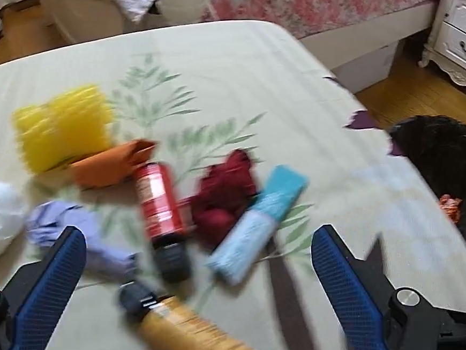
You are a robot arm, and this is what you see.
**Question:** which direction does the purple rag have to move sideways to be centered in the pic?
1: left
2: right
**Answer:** 2

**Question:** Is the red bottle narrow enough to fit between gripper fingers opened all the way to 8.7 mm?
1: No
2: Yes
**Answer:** 1

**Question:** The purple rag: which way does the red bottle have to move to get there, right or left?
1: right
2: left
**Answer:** 2

